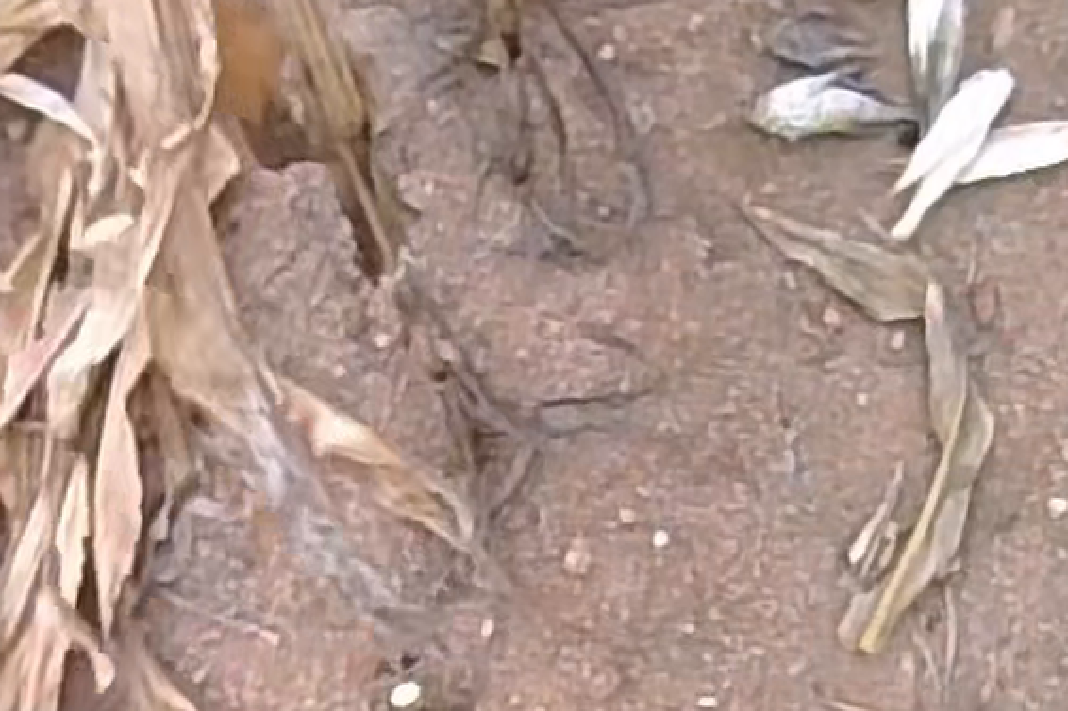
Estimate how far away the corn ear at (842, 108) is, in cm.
164.9
